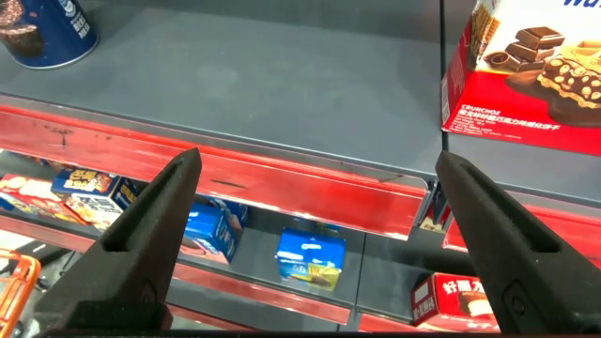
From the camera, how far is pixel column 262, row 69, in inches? 9.7 inches.
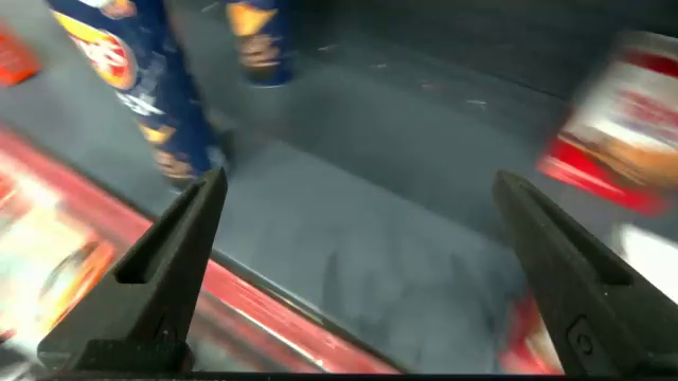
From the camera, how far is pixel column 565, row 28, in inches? 14.3 inches.
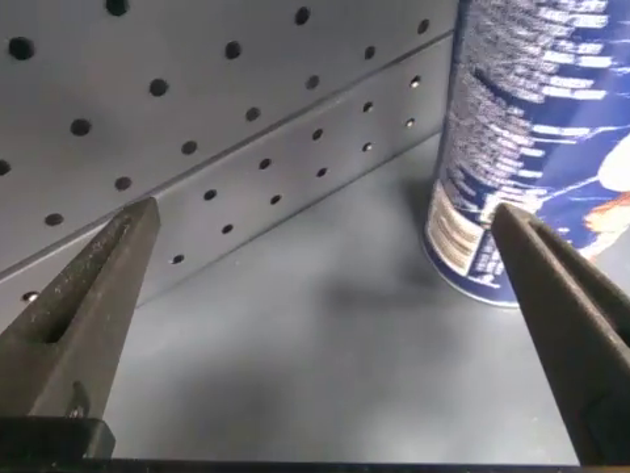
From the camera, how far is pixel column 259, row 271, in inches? 7.2 inches.
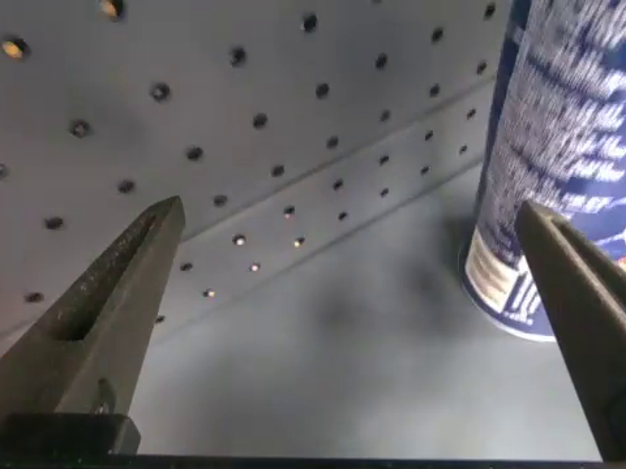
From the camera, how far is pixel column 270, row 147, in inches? 6.0 inches.
